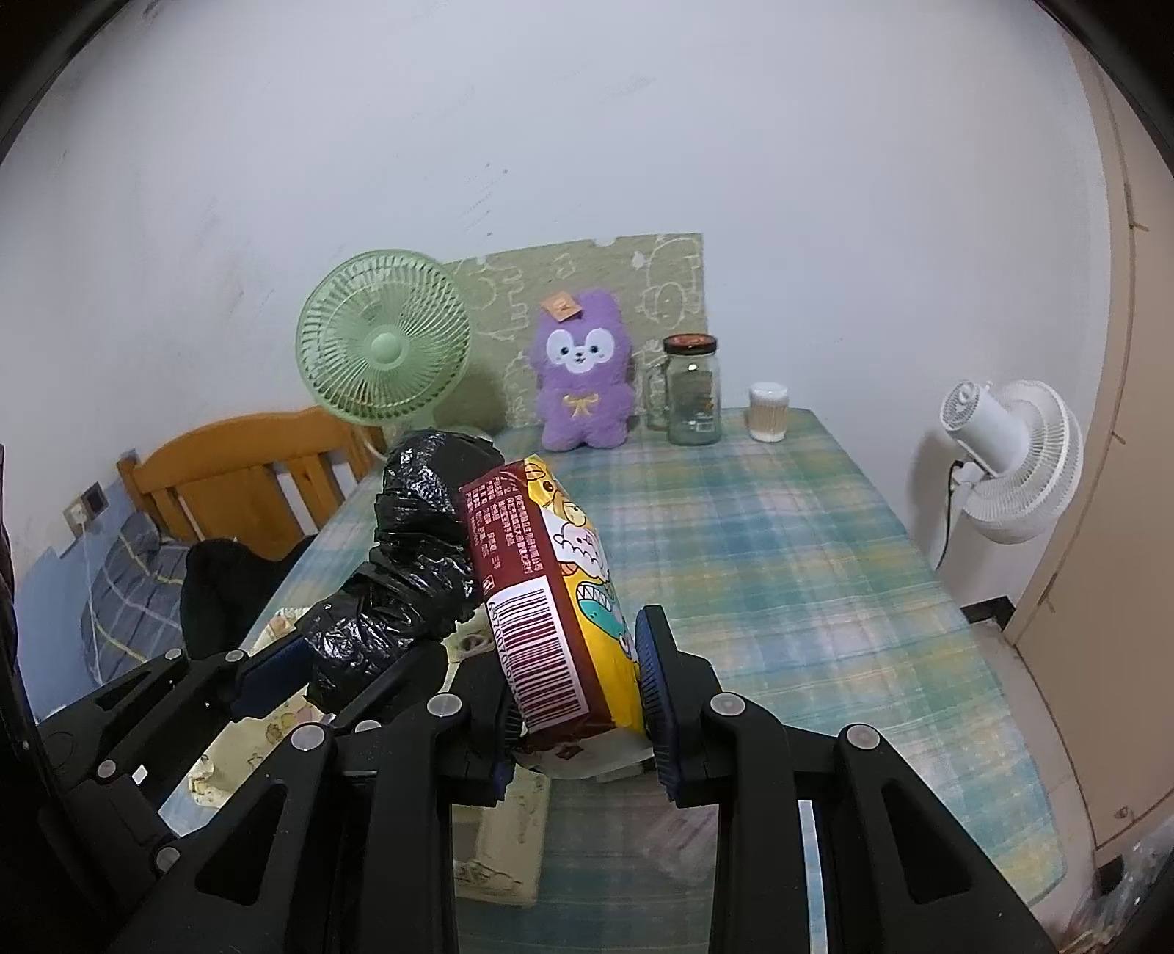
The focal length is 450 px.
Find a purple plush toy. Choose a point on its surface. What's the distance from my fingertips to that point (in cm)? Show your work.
Where the fingertips would meet: pixel (587, 630), depth ≈ 12.9 cm
Purple plush toy: pixel (580, 356), depth ≈ 58.0 cm
Ahead = object depth - fingertip depth = 58.0 - 12.9 = 45.1 cm
Right of the fingertips ≈ -0.5 cm
Down from the fingertips ≈ -23.6 cm
Distance = sqrt(ahead^2 + right^2 + down^2) = sqrt(45.1^2 + (-0.5)^2 + (-23.6)^2) = 50.9 cm
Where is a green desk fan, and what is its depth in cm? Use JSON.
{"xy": [385, 323], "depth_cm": 44.4}
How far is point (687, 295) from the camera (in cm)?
60.3
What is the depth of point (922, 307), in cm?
55.2
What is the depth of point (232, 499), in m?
0.808
